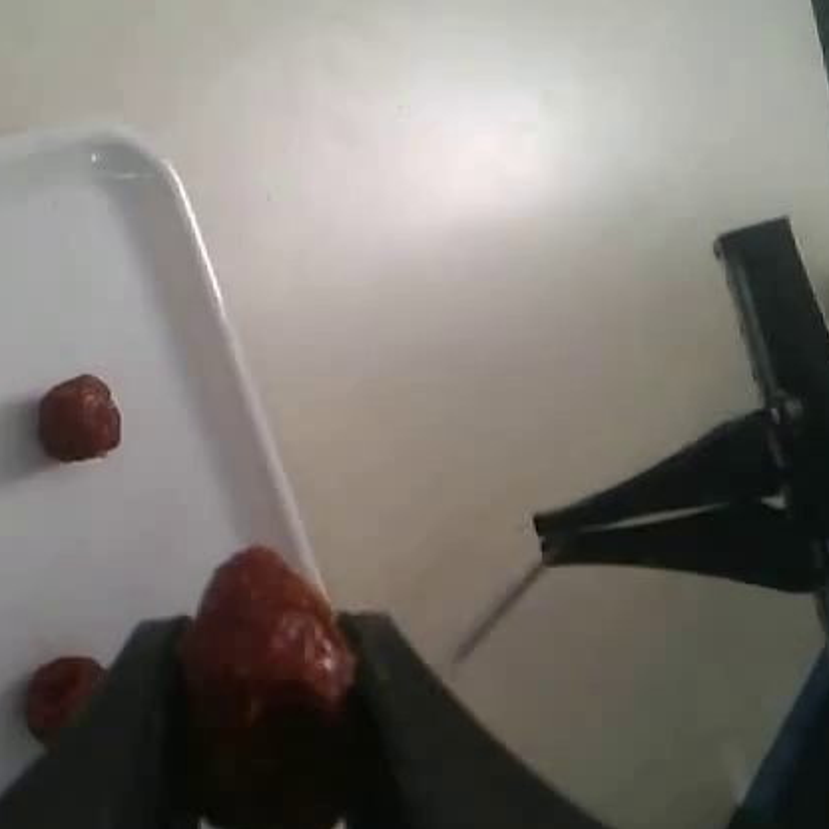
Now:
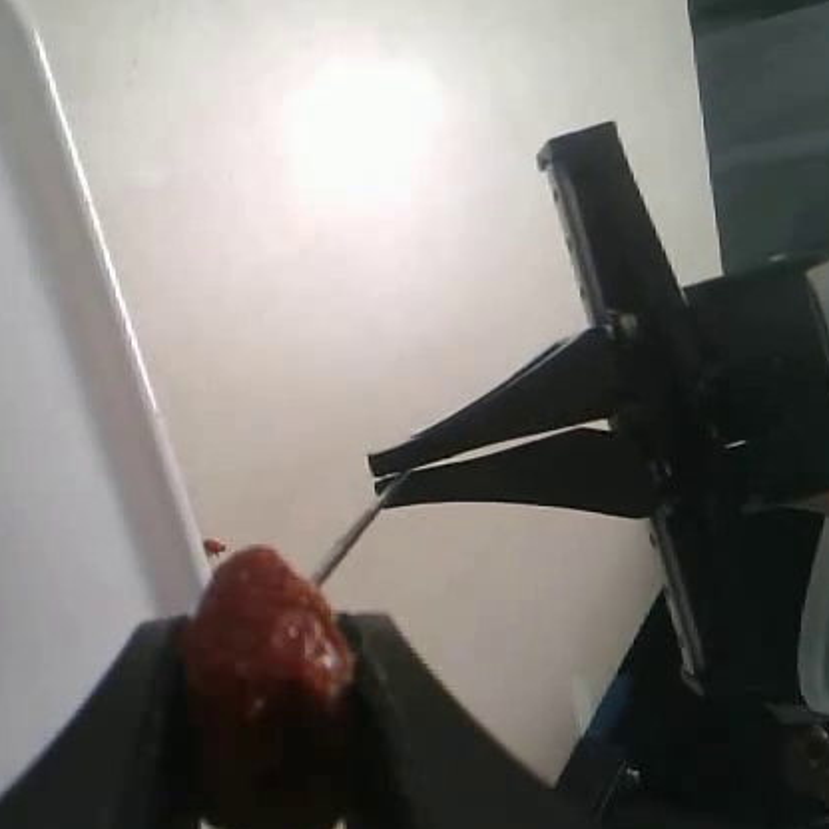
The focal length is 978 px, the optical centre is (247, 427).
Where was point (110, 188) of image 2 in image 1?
[248, 312]
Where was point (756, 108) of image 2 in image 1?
out of view
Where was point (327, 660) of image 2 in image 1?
moved
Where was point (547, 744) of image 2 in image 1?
[700, 820]
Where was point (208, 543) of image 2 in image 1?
hidden
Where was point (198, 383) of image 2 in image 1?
[331, 482]
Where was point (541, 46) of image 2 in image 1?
[670, 118]
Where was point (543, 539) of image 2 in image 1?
[689, 609]
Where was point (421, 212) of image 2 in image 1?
[548, 296]
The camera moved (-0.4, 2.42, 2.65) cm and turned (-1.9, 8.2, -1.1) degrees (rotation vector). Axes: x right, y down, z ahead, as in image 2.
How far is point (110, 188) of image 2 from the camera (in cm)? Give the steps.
Match in image 1: (248, 312)
Lens distortion: small
With the camera's turn undone = (248, 312) rotated by (1.9, -8.2, 1.1) degrees = (109, 276)
Disparity in y = 276 − 188 = 88 px
Pixels from centre = 276 − 427 = -151 px
Depth = (focal length × move down − pixels from centre × move ahead) / disparity = (978 × 2.42 − (-151) × 2.65) / 88 = (2366.76 − (-400.15)) / 88 = 2766.91 / 88 = 31.4 cm
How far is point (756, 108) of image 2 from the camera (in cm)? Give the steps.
Match in image 1: out of view, so can't triangulate
Estimated depth ≈ 218.6 cm
